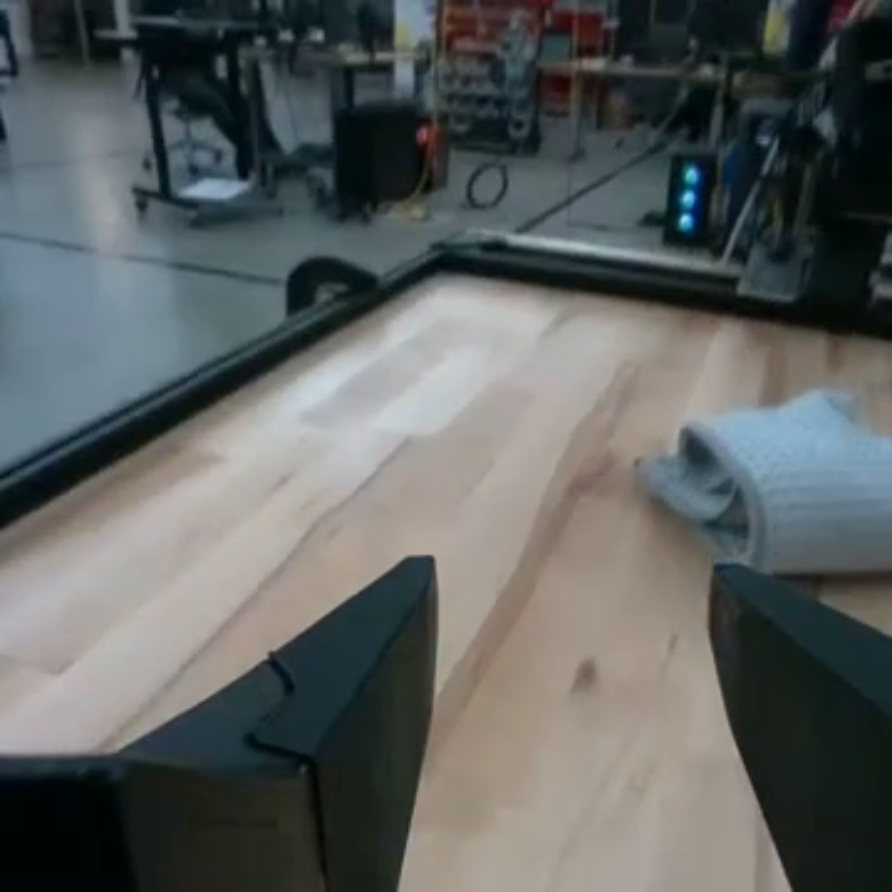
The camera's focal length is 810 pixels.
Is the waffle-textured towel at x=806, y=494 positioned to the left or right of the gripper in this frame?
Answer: right
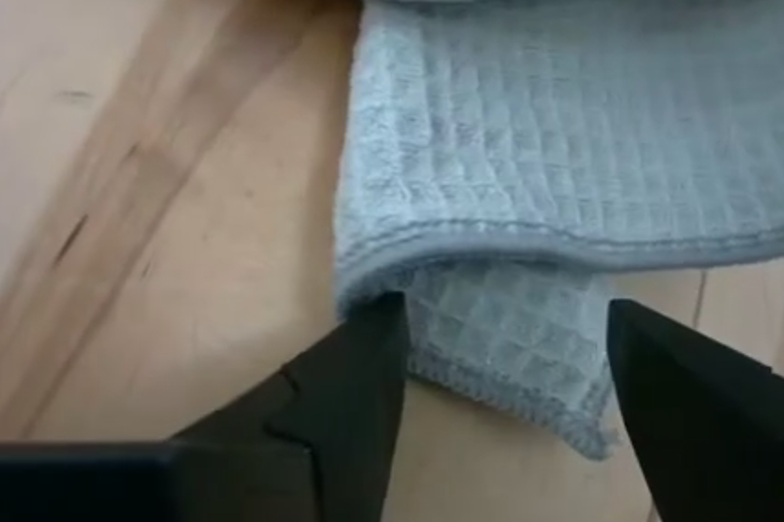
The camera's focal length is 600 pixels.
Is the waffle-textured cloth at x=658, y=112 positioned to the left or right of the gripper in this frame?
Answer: right
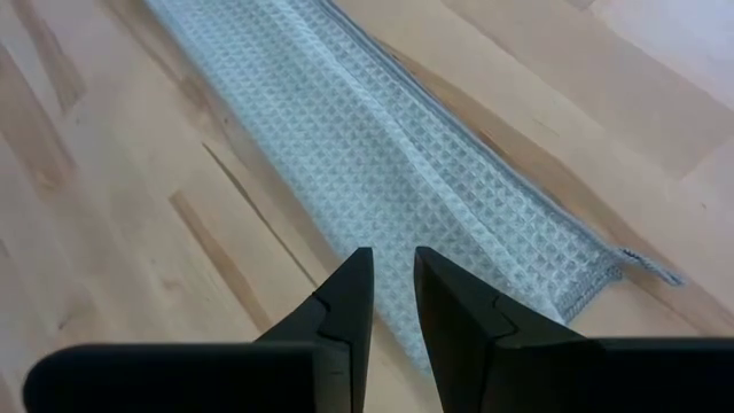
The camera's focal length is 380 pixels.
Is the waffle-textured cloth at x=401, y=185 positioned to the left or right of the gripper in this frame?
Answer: right
